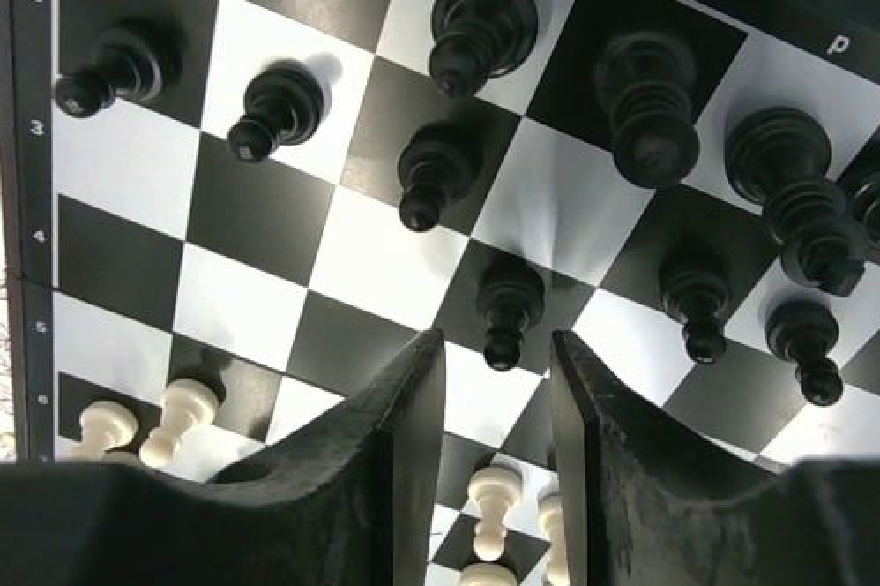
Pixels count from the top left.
- Left/right offset of the small black pawn at <801, 329> with respect to the end effector? No need to be exact. Say it as you would aloud.
- three inches right
- Looking at this photo, what's the depth of the small black pawn at <801, 329>? No need to be exact. Say it as you would aloud.
- six inches
- How far off is the white pawn at <496, 484> from whoever took this picture? No need to be exact. Say it as you would aloud.
- eight inches
